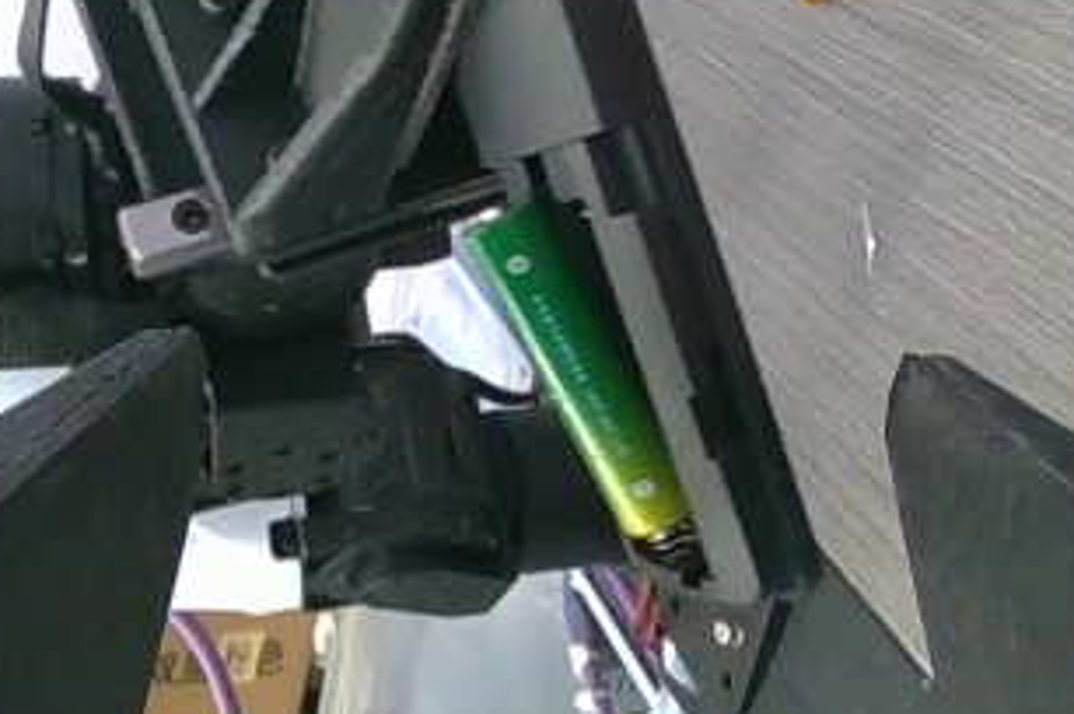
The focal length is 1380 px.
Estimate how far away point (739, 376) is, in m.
0.146
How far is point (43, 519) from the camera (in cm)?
10.3
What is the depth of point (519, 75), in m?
0.153
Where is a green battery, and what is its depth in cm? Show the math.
Location: (582, 362)
Opposite edges: (500, 214), (677, 536)
Size in pixels = sqrt((677 - 500)^2 + (536 - 214)^2) = 367 px
Actual size ≈ 4.3 cm
Distance = focal length * actual size / size in pixels = 1380 * 4.3 / 367 = 16.2 cm
